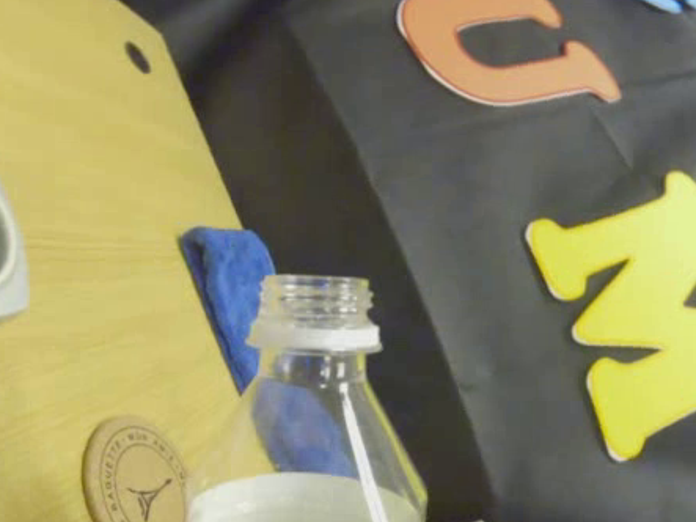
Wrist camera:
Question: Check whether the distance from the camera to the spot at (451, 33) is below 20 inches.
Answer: no

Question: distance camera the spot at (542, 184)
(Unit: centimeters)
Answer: 66.8

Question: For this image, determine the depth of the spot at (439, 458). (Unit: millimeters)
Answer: 585

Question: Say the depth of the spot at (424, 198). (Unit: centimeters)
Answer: 67.4

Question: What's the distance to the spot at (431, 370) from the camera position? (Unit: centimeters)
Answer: 61.3

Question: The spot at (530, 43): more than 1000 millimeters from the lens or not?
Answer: no

